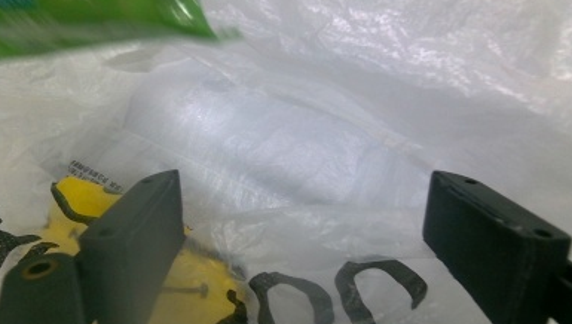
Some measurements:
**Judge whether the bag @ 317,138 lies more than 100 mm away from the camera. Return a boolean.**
true

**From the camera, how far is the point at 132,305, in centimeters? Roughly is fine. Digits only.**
6

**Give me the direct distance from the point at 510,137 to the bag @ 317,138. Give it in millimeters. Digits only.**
88

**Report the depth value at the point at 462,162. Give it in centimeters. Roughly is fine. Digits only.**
15

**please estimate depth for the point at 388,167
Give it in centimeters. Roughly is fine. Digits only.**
15

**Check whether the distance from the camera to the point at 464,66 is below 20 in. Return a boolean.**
true

